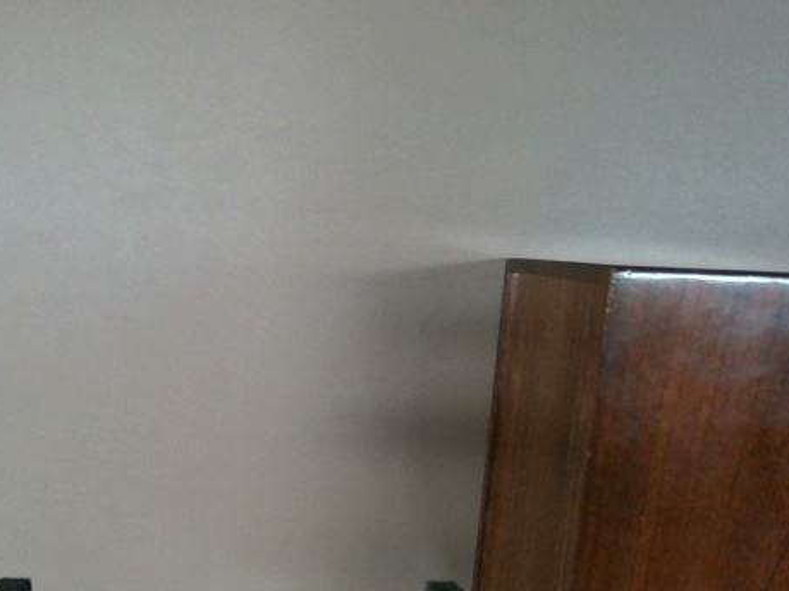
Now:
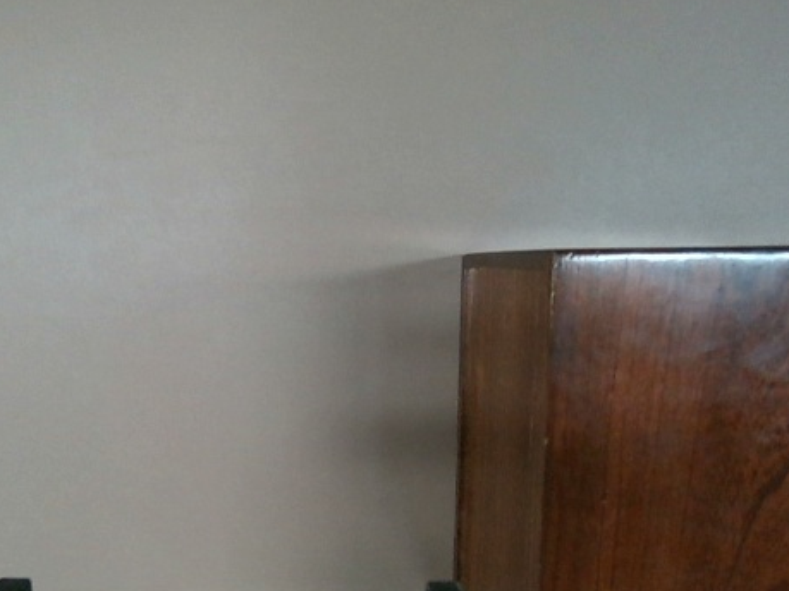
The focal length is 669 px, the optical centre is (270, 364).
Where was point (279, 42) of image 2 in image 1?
[337, 33]
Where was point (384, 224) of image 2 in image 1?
[430, 223]
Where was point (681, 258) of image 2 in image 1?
[740, 281]
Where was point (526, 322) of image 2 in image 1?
[575, 334]
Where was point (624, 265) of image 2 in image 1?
[683, 285]
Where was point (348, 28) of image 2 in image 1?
[408, 23]
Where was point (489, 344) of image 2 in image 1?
[530, 351]
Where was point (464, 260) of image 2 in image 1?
[508, 264]
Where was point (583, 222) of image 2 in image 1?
[630, 233]
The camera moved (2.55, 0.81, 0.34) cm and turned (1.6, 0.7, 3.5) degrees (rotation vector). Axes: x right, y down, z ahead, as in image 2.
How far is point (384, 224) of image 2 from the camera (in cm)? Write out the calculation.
In image 1: (430, 223)
Lens distortion: small
Corrected for the turn = (430, 223) rotated by (-1.6, -0.7, -3.5) degrees = (412, 234)
Disparity in x = 412 − 384 = 28 px
Pixels from centre = 412 − 270 = 142 px
Depth = (focal length × move right − pixels from centre × move ahead) / disparity = (669 × 2.55 − 142 × 0.34) / 28 = (1705.95 − 48.28) / 28 = 1657.67 / 28 = 59.2 cm
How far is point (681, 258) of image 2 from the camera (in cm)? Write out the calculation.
In image 1: (740, 281)
Lens distortion: small
Corrected for the turn = (740, 281) rotated by (-1.6, -0.7, -3.5) degrees = (721, 273)
Disparity in x = 721 − 681 = 40 px
Pixels from centre = 721 − 270 = 451 px
Depth = (focal length × move right − pixels from centre × move ahead) / disparity = (669 × 2.55 − 451 × 0.34) / 40 = (1705.95 − 153.34) / 40 = 1552.61 / 40 = 38.8 cm
